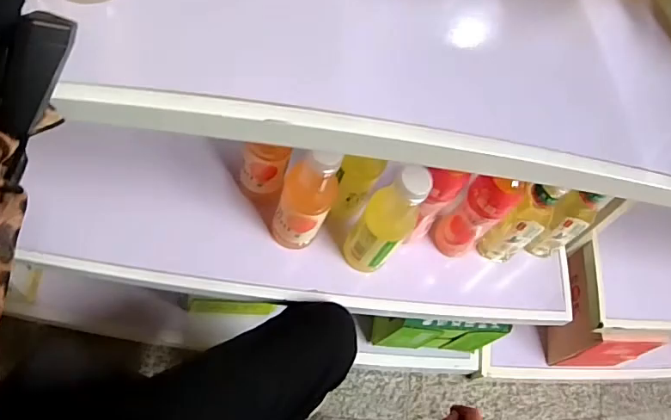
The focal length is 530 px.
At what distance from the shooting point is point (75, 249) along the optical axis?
61.0 centimetres

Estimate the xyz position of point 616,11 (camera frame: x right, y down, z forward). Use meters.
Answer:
(0.362, -0.219, 0.547)

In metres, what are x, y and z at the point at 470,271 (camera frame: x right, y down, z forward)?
(0.220, 0.096, 0.825)

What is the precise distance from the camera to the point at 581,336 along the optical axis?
43.39 inches

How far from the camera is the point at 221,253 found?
67.2 centimetres

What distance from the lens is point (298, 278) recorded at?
27.67 inches

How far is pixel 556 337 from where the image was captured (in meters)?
1.158

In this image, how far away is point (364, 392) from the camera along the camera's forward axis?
43.10 inches

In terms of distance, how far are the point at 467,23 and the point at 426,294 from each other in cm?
44.4

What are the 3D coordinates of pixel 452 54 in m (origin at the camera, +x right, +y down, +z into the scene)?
(0.108, -0.129, 0.440)

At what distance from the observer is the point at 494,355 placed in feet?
3.785

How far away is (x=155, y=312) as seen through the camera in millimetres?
964

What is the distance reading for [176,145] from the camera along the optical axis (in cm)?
72.4
